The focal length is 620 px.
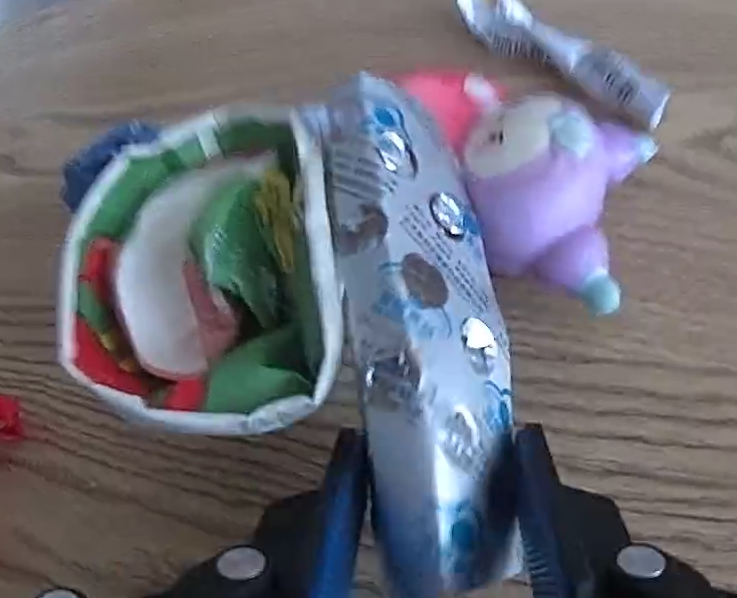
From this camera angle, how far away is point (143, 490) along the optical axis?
16.2 centimetres

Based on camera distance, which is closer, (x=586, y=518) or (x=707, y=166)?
(x=586, y=518)

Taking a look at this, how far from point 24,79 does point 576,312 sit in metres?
0.400

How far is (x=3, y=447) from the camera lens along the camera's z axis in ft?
0.607

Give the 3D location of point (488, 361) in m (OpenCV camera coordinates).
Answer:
(0.023, 0.012, 0.116)

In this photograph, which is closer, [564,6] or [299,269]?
[299,269]

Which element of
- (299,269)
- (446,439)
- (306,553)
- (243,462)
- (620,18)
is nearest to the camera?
(306,553)

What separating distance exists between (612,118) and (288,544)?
0.176m

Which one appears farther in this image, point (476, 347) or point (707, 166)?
point (707, 166)

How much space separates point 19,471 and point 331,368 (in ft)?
0.447

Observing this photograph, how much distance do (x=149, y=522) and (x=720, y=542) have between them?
0.146 m

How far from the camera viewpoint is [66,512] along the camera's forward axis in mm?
164

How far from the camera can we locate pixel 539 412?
0.145 metres

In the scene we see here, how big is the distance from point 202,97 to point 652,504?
9.77 inches

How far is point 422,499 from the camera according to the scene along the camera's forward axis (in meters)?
0.100

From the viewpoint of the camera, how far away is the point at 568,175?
0.450 ft

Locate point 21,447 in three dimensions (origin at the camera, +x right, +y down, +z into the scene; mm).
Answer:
(-120, 50, 183)

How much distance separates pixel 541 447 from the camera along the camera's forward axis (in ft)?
0.345

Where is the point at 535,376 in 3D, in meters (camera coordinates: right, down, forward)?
(0.042, 0.020, 0.151)

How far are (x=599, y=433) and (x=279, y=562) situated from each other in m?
0.088

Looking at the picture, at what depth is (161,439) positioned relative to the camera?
0.557ft

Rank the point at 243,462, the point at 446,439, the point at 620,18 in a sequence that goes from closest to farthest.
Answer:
the point at 446,439 → the point at 243,462 → the point at 620,18

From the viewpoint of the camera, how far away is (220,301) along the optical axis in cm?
13.0
